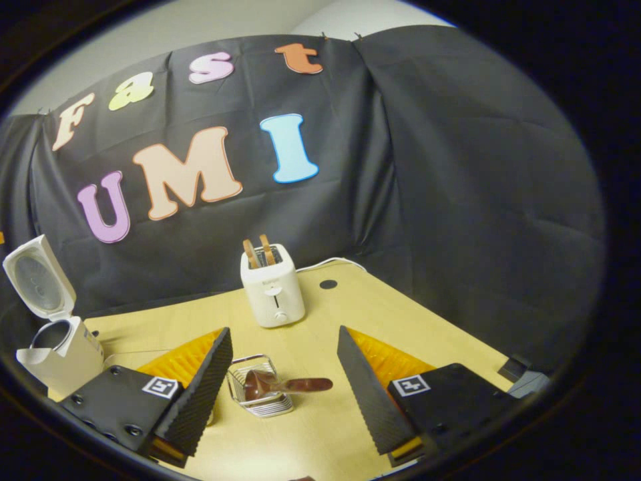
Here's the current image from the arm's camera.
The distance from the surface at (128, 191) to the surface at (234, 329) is 64.8 cm.
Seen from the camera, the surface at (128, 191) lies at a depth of 49.8 cm.
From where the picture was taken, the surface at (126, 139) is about 43.7 cm away.
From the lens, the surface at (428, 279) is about 80.3 cm away.
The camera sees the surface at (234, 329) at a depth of 44.5 cm.
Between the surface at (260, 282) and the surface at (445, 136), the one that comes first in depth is the surface at (260, 282).
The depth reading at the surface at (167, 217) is 58.8 cm.
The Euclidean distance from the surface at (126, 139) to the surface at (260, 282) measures 76.8 cm.
